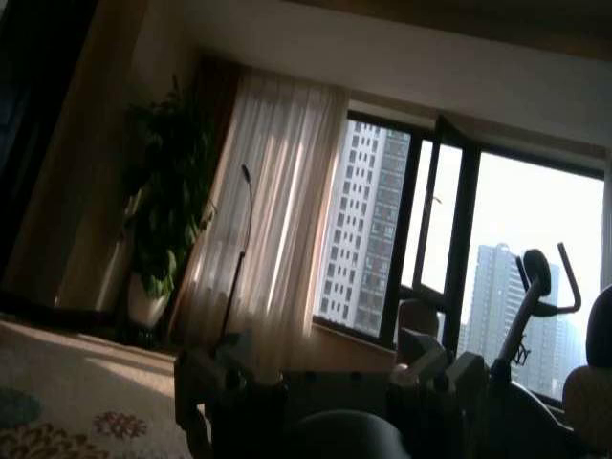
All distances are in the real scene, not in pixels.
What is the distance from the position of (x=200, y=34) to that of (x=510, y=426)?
3.569m

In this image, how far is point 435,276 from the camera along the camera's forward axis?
3059 mm

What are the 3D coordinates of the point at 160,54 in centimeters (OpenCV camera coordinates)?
(-133.6, -119.5, 277.4)

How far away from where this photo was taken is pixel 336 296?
3.148 meters

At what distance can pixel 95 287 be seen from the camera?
2507 millimetres

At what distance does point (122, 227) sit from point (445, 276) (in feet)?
9.823

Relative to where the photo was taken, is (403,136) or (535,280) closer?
(535,280)

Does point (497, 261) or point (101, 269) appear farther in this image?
point (497, 261)

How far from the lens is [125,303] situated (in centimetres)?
242.1

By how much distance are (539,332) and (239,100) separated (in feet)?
11.278

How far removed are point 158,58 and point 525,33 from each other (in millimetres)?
2906

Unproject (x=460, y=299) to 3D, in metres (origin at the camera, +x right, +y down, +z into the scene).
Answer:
(1.459, 0.486, 2.987)

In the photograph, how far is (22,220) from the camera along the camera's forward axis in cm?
227.5

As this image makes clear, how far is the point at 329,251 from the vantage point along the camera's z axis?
324.0cm

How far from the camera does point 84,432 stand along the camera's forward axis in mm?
1125

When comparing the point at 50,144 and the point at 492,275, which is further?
the point at 492,275

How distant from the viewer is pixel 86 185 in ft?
7.625

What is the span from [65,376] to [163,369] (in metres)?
0.607

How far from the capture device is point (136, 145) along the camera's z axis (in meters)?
2.668

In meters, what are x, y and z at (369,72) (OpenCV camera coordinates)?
(0.555, -1.108, 2.854)

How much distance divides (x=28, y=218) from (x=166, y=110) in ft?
3.801
